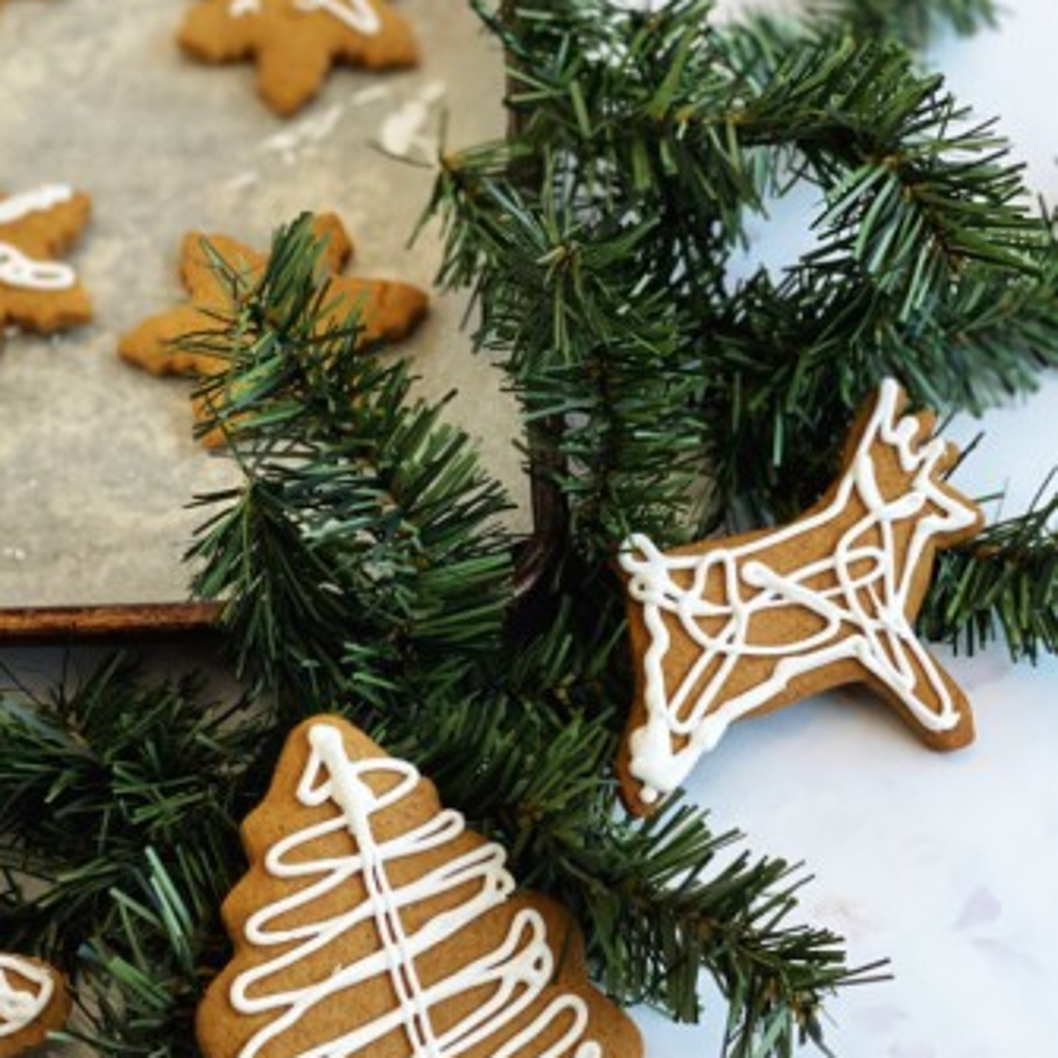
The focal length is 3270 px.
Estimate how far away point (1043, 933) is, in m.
0.656
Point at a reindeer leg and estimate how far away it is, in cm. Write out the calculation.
Position in the image: (920, 690)
Endpoints: (876, 633), (961, 746)
Size in pixels = √((961 - 876)² + (746 - 633)²) = 141 px
Real size ≈ 2.9 cm
Depth = focal length · real size / size in pixels = 3270 · 2.9 / 141 = 67.3 cm
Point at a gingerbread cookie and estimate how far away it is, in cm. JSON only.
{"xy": [399, 1015], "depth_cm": 61.7}
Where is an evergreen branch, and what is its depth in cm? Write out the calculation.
Position in the image: (339, 503)
Endpoints: (276, 238), (383, 680)
Size in pixels = √((383 - 276)² + (680 - 238)²) = 455 px
Real size ≈ 8.8 cm
Depth = focal length · real size / size in pixels = 3270 · 8.8 / 455 = 63.2 cm
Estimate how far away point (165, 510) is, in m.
0.717
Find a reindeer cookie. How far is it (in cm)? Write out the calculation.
Position in the image: (800, 607)
Endpoints: (620, 753), (952, 487)
Size in pixels = √((952 - 620)² + (753 - 487)²) = 425 px
Real size ≈ 8.7 cm
Depth = focal length · real size / size in pixels = 3270 · 8.7 / 425 = 66.9 cm
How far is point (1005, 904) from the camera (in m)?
0.660
